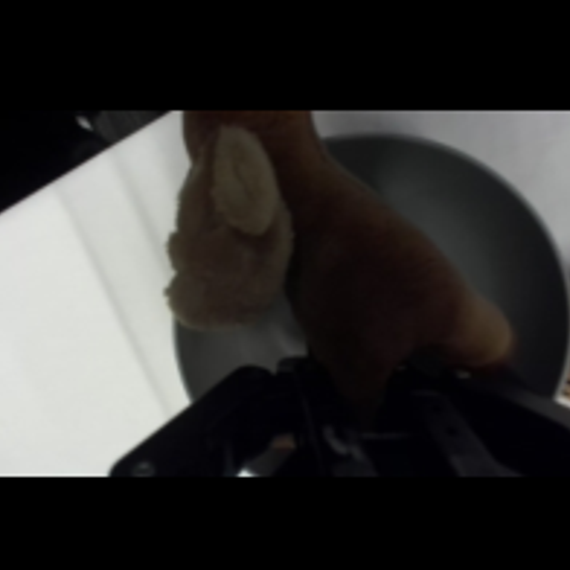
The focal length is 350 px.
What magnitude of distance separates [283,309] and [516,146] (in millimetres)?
155

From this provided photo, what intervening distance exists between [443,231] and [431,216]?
0.01 metres

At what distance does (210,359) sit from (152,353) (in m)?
0.07

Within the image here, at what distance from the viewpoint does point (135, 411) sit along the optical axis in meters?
0.24

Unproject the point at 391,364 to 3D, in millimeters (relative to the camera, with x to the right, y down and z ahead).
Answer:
(35, 27, 116)

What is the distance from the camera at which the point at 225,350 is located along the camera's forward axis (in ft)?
0.63

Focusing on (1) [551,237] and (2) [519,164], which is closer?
(1) [551,237]

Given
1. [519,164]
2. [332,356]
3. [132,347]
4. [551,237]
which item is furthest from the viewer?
[132,347]

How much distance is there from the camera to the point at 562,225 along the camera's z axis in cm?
20.0

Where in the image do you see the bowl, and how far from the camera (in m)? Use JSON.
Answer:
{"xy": [492, 237], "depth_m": 0.179}

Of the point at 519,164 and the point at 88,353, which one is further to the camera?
the point at 88,353

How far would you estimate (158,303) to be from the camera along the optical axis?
23.1cm

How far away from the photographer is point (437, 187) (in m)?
0.18

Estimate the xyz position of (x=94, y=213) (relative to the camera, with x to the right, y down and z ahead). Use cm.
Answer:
(-12.4, -4.7, 22.8)

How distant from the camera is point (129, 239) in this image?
22.8 cm

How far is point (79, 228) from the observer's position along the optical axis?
23.0 cm

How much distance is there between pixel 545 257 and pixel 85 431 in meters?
0.30

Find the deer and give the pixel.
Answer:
[362,280]

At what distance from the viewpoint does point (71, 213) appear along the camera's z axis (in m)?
0.23
